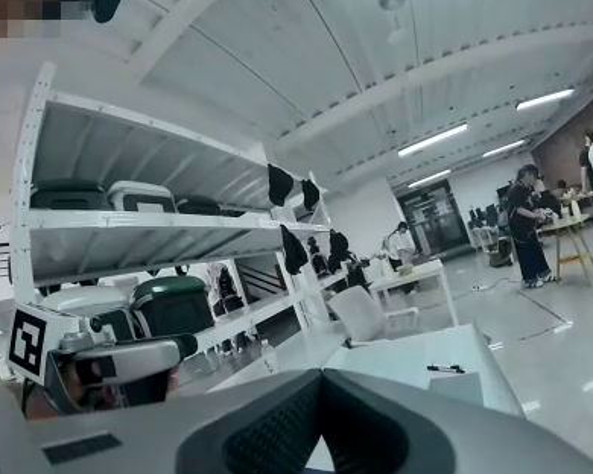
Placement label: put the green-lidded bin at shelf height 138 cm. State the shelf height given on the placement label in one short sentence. The label gives a shelf height of 138 cm.
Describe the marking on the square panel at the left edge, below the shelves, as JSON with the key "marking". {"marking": "a blocky black-and-white square pattern, like a fiducial marker"}
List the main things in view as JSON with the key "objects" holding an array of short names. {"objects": ["white shelving unit", "storage bins", "black hanging items", "white chair", "tables", "people", "ceiling lights", "black-and-white square marker", "gripper jaws", "pen-like black object"]}
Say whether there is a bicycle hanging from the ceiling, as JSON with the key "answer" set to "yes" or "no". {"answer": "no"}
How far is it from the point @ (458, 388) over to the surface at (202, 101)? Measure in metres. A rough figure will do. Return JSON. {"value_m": 2.6}
